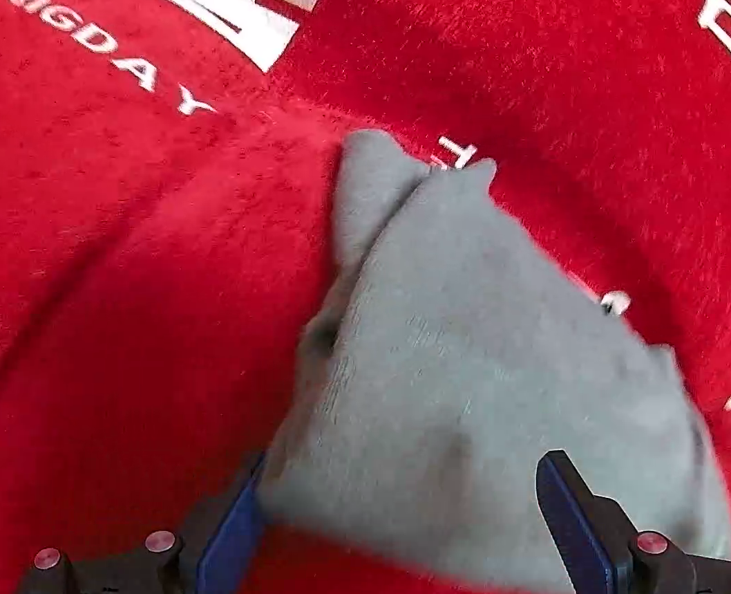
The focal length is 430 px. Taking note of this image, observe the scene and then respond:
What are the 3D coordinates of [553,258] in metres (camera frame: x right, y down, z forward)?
(0.192, -0.042, 0.408)

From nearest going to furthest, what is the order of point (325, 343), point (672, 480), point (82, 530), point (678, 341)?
point (82, 530)
point (325, 343)
point (672, 480)
point (678, 341)

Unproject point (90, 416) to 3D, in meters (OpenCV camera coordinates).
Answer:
(-0.084, 0.033, 0.105)

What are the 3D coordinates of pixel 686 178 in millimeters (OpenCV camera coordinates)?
(299, -124, 311)

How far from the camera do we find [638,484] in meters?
0.195

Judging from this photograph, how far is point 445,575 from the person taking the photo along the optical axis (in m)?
0.117

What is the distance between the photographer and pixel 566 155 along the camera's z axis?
1.065ft

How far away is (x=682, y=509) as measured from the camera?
0.213 metres

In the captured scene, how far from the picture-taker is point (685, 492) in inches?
8.82

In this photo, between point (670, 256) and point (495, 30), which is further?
point (670, 256)

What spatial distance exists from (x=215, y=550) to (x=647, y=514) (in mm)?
243

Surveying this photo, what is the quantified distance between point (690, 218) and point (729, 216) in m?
0.061

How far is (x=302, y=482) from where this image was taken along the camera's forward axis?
102 millimetres

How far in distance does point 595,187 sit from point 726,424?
523 millimetres

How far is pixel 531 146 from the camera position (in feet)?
1.092

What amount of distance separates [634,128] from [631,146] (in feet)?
0.054

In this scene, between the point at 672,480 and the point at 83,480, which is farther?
the point at 672,480

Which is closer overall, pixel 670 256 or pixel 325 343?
pixel 325 343

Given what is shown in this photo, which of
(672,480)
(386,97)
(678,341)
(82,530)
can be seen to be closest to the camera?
(82,530)

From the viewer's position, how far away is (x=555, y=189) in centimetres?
35.4

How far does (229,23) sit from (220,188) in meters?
0.217

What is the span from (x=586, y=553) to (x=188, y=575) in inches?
3.14

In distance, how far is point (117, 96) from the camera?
178mm
